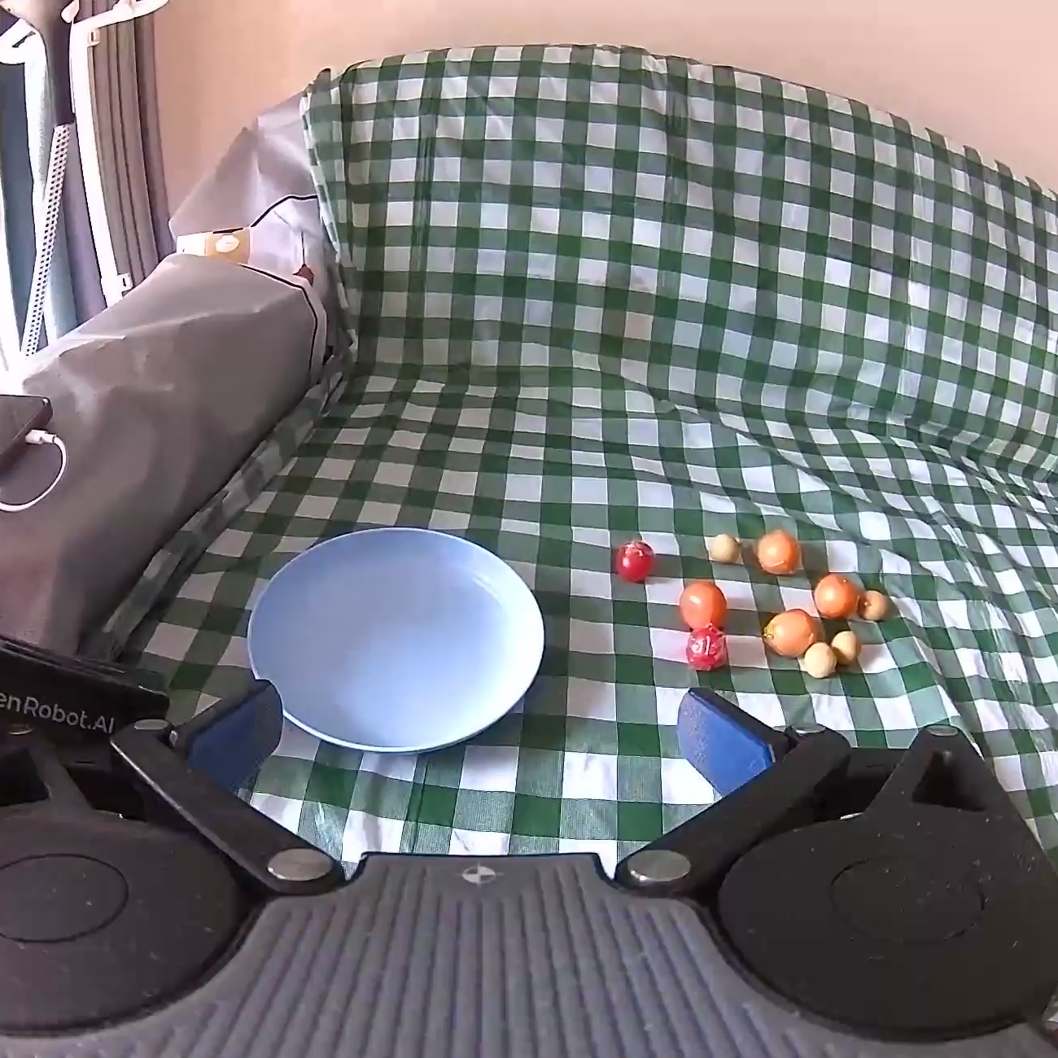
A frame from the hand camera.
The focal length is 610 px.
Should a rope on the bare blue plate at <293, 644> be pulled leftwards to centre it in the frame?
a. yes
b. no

b.

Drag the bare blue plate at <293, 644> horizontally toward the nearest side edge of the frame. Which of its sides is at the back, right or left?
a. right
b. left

a.

